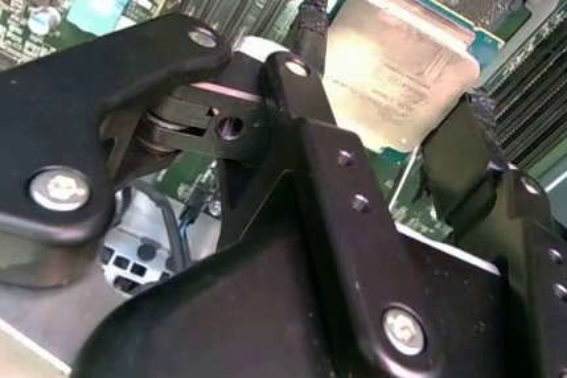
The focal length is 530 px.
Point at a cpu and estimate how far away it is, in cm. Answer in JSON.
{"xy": [407, 57], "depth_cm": 14.3}
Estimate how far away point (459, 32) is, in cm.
14.3
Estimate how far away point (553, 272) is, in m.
0.088
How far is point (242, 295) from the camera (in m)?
0.063
